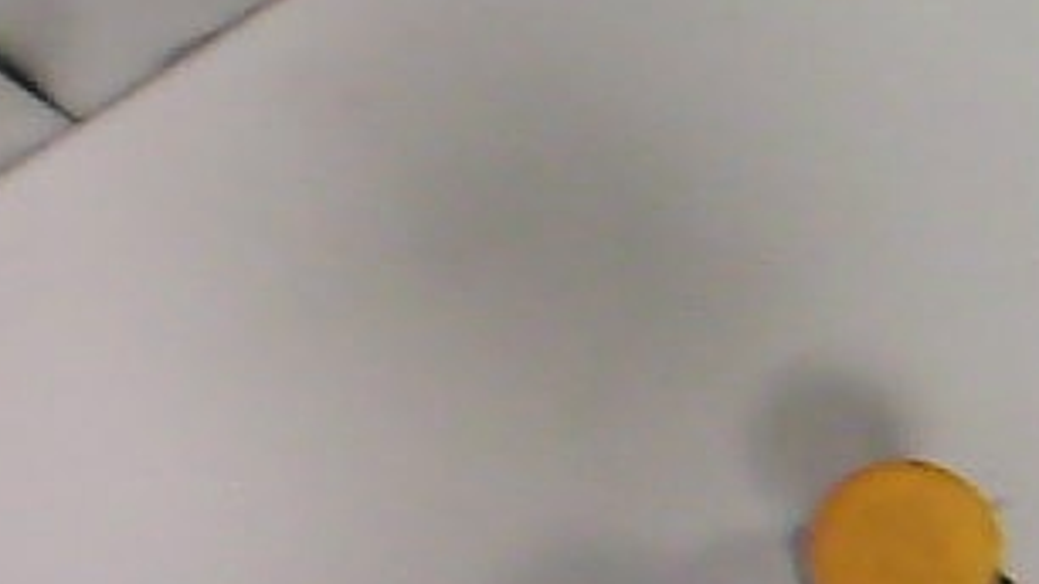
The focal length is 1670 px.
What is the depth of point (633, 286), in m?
0.459
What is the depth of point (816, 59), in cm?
46.6
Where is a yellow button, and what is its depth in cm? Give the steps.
Pixel: (908, 538)
Edge pixels: (806, 551), (1003, 551)
Apparent span = 1003 - 806 = 197 px
Actual span ≈ 3.9 cm
Depth = focal length * actual span / apparent span = 1670 * 3.9 / 197 = 33.1 cm
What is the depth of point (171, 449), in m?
0.483
